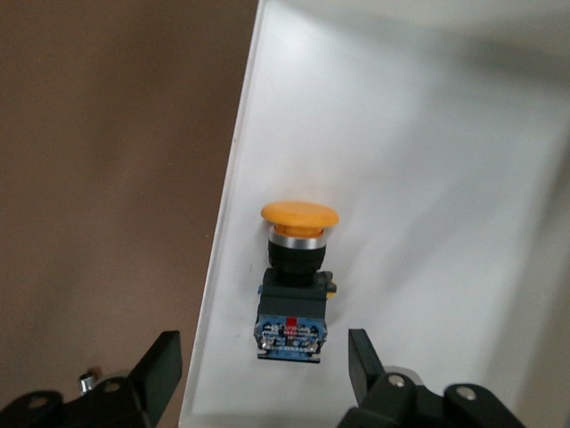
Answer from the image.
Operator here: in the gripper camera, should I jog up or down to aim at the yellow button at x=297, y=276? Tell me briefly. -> Move up in the image.
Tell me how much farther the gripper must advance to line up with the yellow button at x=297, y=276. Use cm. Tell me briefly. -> Estimated 3.7 centimeters.
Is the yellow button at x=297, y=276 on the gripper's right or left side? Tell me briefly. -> Confirmed: right.
